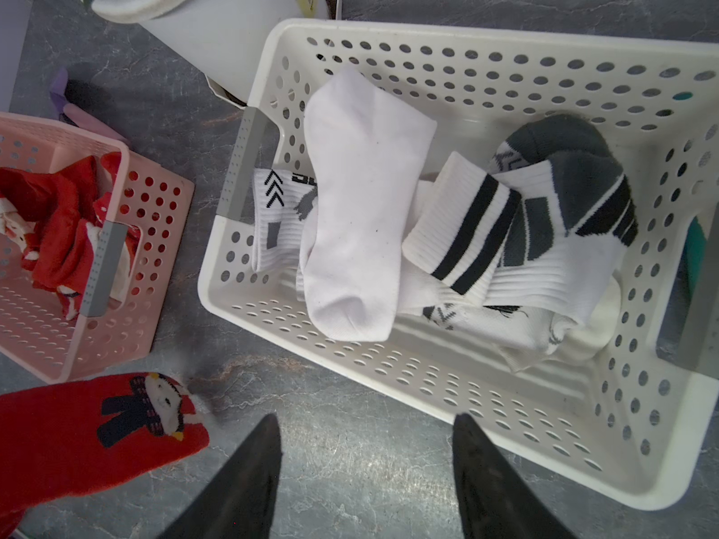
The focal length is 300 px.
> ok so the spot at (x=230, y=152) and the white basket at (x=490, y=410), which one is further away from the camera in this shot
spot at (x=230, y=152)
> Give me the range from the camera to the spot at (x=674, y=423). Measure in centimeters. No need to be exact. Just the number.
14
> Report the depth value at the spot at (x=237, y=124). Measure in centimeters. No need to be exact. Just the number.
33
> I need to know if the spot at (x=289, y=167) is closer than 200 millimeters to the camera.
no
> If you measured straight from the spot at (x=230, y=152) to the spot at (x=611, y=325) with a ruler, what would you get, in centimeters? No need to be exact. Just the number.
37
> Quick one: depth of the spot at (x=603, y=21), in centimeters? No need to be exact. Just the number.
23
